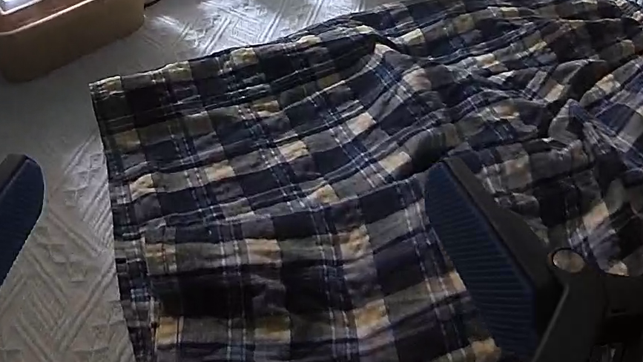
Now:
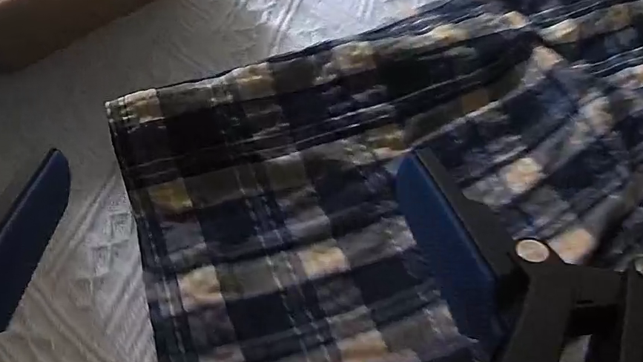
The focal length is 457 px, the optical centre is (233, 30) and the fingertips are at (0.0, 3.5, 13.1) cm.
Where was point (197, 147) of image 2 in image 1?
[144, 109]
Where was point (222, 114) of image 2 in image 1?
[159, 89]
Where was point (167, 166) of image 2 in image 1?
[126, 121]
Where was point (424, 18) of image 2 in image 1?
[298, 34]
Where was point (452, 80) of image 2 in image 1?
[309, 67]
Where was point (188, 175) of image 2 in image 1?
[139, 127]
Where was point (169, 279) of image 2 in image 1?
[124, 184]
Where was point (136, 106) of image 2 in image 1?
[107, 85]
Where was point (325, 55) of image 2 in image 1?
[225, 56]
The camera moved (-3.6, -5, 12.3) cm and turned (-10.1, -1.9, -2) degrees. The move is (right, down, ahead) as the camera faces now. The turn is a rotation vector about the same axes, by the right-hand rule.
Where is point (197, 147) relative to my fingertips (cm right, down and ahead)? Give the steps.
Same point in image 1: (144, 109)
Lens distortion: small
Corrected for the turn = (144, 109) rotated by (10.1, 1.9, 2) degrees = (160, 25)
Parallax in y = 25 - 147 = -122 px
Pixels from centre = 25 - 30 = -5 px
Depth = (focal length * move down - pixels from centre * move ahead) / parallax = (457 * (-5) - (-5) * 12.3) / (-122) = (-2285 - (-61.5)) / (-122) = -2223.5 / (-122) = 18.2 cm
Right of the camera: about -1.5 cm
Down from the camera: about 4.8 cm
Offset = (right, down, depth) - fingertips = (-1.5, 4.8, 18.2) - (0.0, 3.5, 13.1) = (-1.5, 1.3, 5.1) cm
If I closed now, would that point be between the fingertips? no
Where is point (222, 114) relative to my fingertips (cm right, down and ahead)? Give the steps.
Same point in image 1: (159, 89)
Lens distortion: small
Corrected for the turn = (159, 89) rotated by (10.1, 1.9, 2) degrees = (174, 6)
Parallax in y = 6 - 114 = -108 px
Pixels from centre = 6 - 30 = -24 px
Depth = (focal length * move down - pixels from centre * move ahead) / parallax = (457 * (-5) - (-24) * 12.3) / (-108) = (-2285 - (-295.2)) / (-108) = -1989.8 / (-108) = 18.4 cm
Right of the camera = (x - centre x) * depth / focal length = (222 - 233) * 18.4 / 457 = -0.4 cm
Down from the camera = (y - centre y) * depth / focal length = (114 - 30) * 18.4 / 457 = 3.4 cm
Offset = (right, down, depth) - fingertips = (-0.4, 3.4, 18.4) - (0.0, 3.5, 13.1) = (-0.4, -0.1, 5.3) cm
If I closed now, would that point be between the fingertips? no
